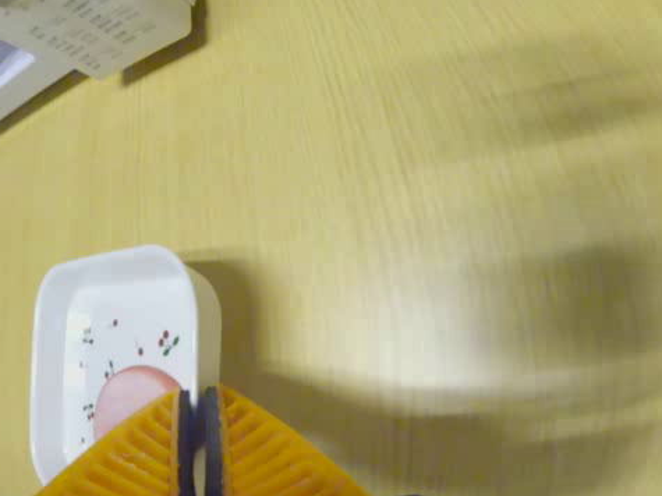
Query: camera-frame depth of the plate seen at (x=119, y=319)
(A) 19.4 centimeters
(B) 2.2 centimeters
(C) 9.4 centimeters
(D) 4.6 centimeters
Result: (A)
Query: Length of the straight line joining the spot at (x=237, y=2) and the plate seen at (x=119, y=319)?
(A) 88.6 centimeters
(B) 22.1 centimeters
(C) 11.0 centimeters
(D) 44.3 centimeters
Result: (B)
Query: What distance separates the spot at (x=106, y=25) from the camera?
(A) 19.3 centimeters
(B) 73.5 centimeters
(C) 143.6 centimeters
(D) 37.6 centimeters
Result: (A)
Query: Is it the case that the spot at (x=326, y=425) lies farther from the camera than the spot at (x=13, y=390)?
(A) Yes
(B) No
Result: (B)
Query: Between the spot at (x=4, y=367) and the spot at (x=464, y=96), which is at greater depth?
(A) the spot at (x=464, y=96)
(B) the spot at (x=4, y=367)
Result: (B)
